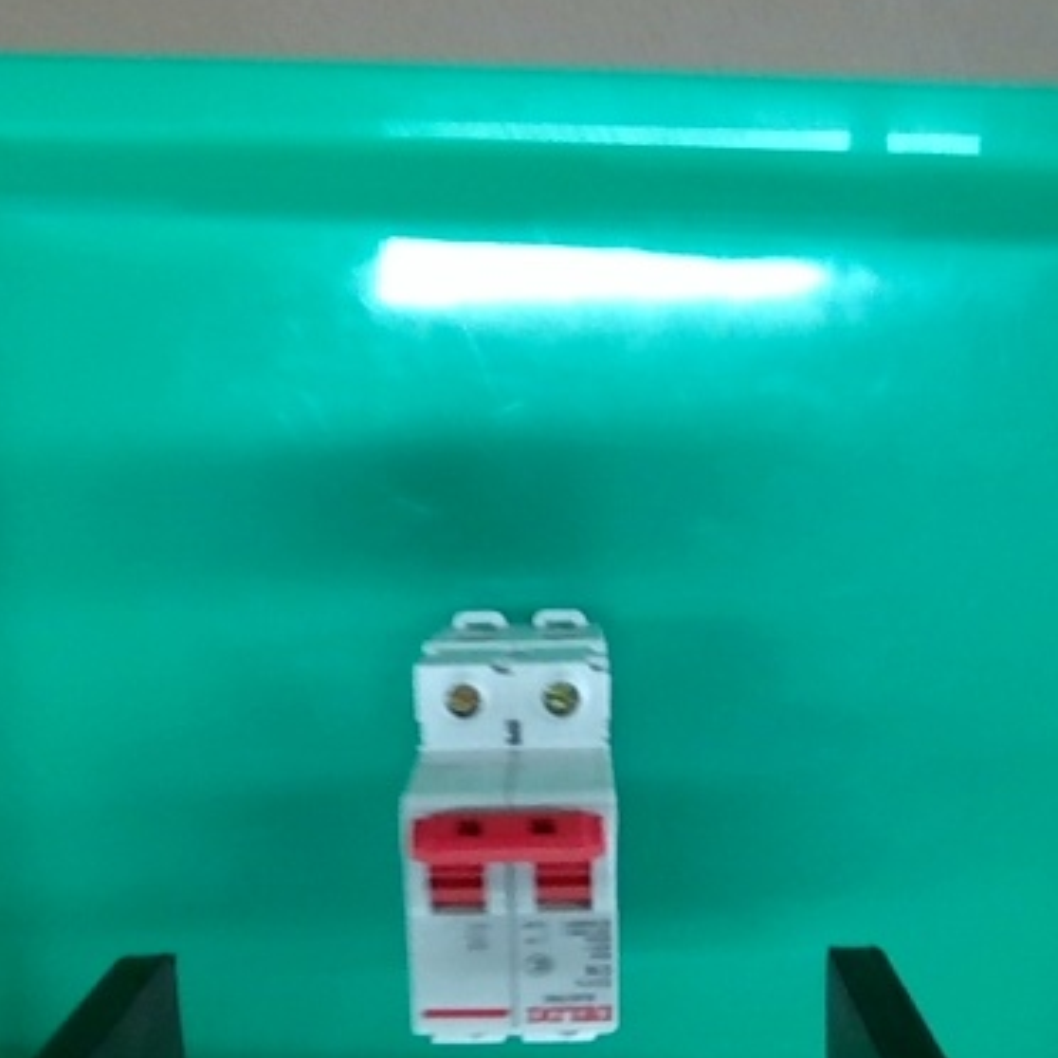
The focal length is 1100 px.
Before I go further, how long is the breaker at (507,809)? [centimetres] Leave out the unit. 8.2
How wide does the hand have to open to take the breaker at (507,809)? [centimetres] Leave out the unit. 3.5
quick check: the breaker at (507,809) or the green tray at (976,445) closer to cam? breaker
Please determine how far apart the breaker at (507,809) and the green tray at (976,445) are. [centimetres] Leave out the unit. 12.9
